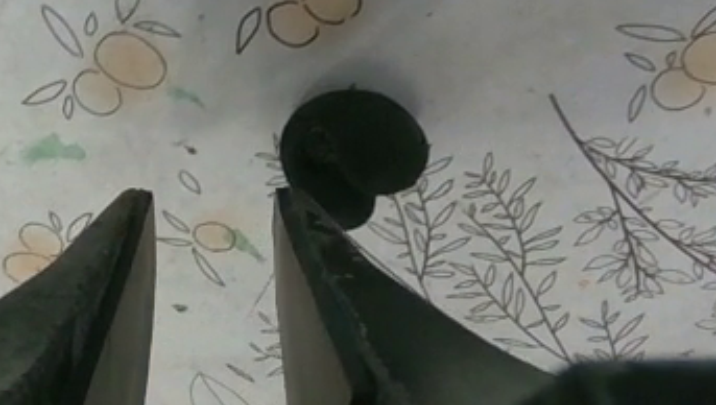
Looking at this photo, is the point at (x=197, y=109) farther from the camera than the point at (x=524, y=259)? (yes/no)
No
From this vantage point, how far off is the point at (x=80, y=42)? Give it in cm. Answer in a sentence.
The estimated depth of the point at (x=80, y=42) from the camera is 14.9 centimeters.
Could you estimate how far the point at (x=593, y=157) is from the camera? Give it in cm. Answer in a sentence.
From the viewpoint of this photo, the point at (x=593, y=157) is 16.5 centimeters away.
